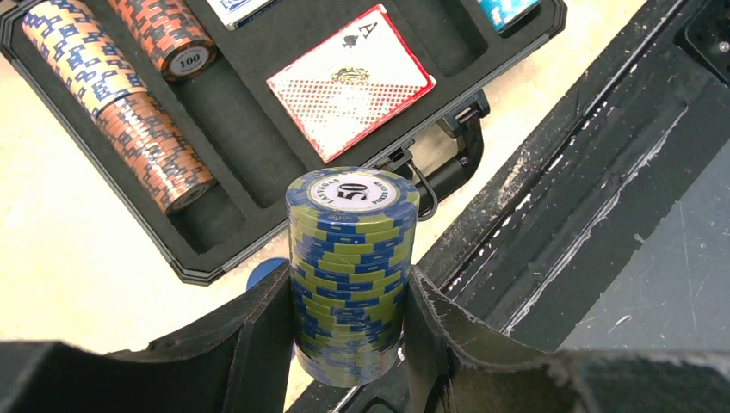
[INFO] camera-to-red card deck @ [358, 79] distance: 24.2 cm
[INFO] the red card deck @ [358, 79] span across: 8.9 cm
